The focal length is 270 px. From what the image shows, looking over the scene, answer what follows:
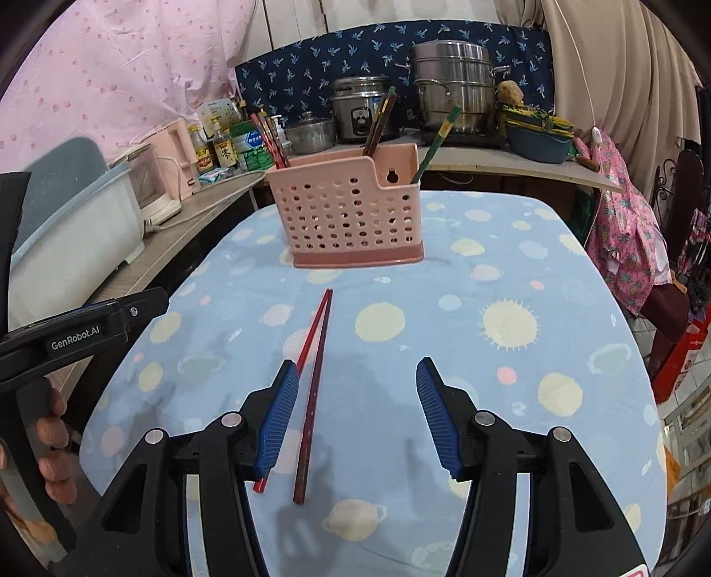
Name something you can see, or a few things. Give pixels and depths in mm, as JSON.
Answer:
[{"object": "pink perforated utensil basket", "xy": [351, 215], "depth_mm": 321}, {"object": "blue dotted tablecloth", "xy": [489, 338], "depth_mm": 245}]

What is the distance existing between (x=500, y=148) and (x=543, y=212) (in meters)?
0.44

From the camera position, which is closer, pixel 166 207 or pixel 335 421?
pixel 335 421

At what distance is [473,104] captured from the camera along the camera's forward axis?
24.76 inches

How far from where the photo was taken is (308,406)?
223 millimetres

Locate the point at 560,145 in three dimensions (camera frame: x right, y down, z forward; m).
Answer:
(0.582, -0.438, 0.537)

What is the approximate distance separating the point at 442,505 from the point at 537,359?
0.513 feet

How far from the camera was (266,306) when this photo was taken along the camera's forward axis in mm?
336

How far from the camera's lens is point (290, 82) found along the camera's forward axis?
0.95 meters

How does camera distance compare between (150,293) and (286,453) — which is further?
(286,453)

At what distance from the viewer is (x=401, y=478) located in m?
0.17

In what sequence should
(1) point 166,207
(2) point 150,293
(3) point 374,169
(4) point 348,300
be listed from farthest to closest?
(1) point 166,207, (4) point 348,300, (3) point 374,169, (2) point 150,293

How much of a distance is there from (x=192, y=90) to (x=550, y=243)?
1.30 meters

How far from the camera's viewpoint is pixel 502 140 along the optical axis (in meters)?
0.68

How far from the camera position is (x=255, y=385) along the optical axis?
249mm

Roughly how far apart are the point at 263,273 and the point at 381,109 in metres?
0.28

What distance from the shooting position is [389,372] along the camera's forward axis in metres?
0.24

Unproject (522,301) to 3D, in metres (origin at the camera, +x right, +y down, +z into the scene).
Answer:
(0.185, 0.004, 0.270)
